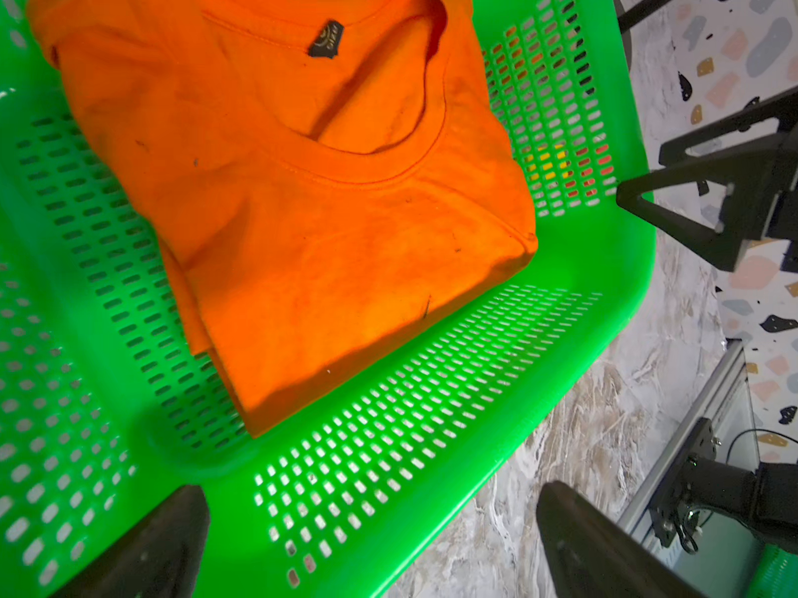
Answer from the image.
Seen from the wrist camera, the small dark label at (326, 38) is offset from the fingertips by 0.027 m left.
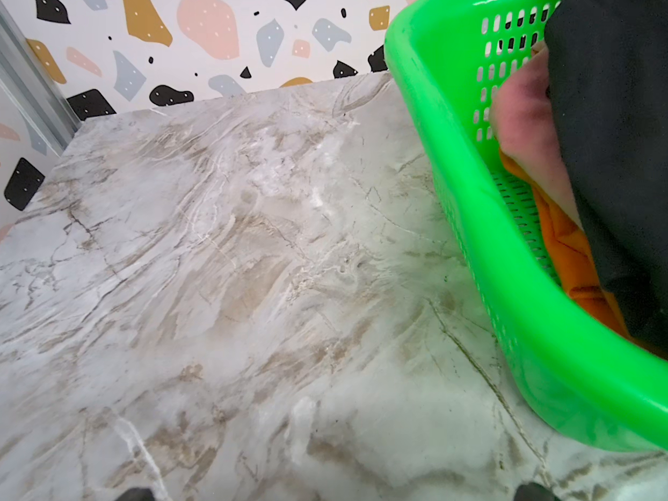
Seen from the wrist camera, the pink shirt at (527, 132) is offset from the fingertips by 0.104 m right.
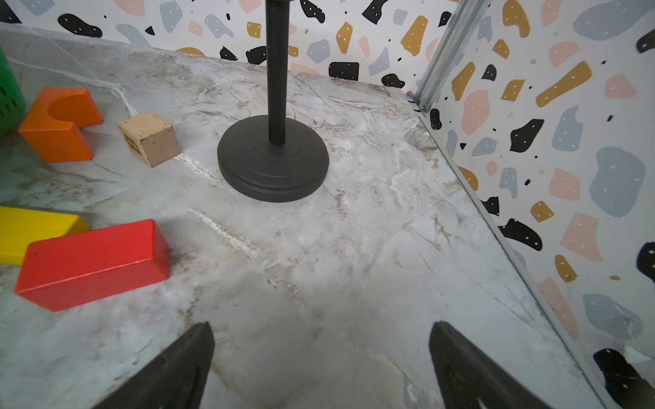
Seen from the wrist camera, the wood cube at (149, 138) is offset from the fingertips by 0.146 m left.
